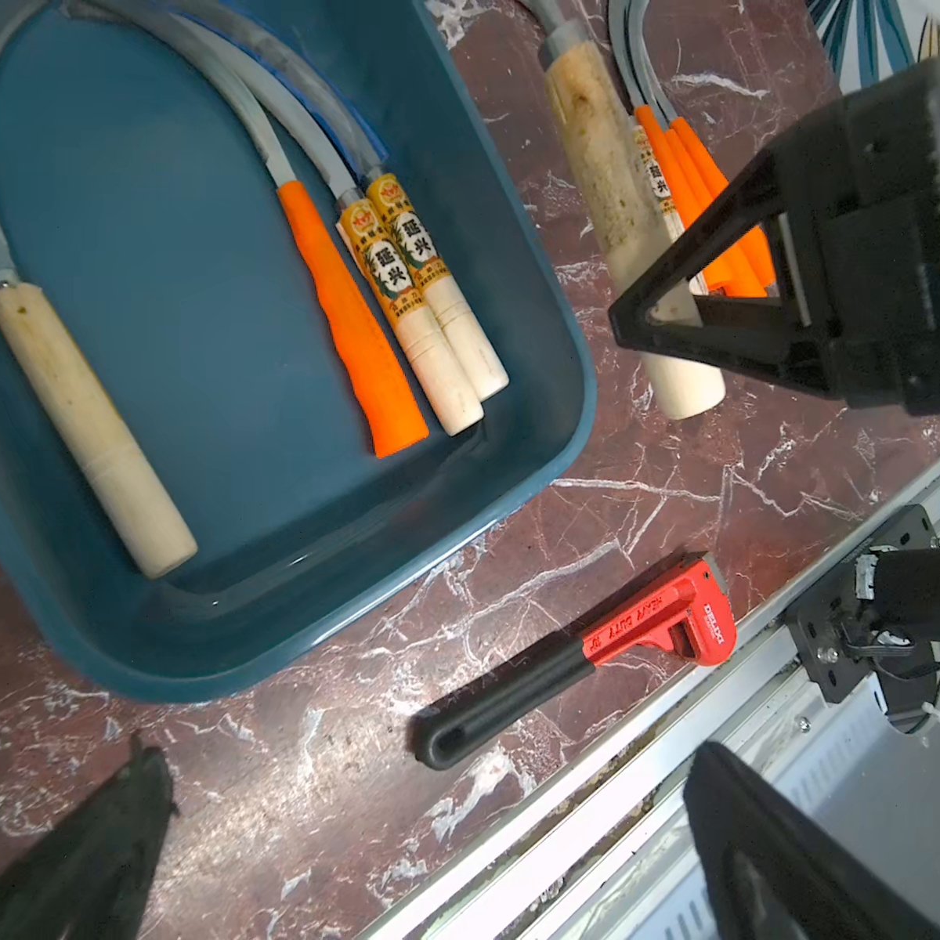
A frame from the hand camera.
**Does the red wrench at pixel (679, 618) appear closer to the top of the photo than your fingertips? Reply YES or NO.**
YES

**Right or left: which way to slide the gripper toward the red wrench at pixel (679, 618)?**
Right

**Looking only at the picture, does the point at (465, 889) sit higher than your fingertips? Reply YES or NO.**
NO

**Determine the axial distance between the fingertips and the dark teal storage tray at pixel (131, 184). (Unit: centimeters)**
22.5 centimeters

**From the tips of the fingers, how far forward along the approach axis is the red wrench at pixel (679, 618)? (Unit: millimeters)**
186 millimeters

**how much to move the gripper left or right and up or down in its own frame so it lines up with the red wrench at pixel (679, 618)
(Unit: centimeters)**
Right by 15.4 centimeters, then down by 13.4 centimeters

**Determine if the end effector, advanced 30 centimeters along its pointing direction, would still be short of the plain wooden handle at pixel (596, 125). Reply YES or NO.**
NO

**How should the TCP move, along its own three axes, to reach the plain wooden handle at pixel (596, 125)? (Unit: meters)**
Right by 0.059 meters, then up by 0.105 meters, then forward by 0.151 meters

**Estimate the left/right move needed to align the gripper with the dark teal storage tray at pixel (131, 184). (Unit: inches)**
Left by 5.7 inches

